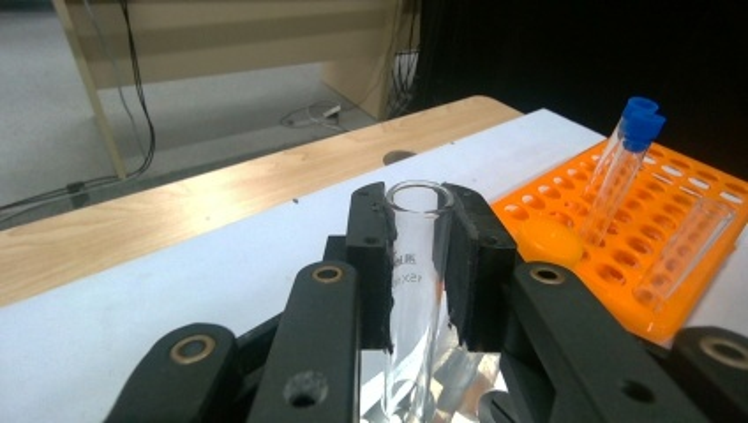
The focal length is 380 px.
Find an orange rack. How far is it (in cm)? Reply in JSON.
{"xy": [676, 180], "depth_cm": 32.2}
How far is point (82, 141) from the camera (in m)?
1.561
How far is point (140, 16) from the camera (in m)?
1.150
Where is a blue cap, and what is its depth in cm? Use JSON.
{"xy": [643, 124], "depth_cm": 21.1}
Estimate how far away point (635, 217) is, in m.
0.274
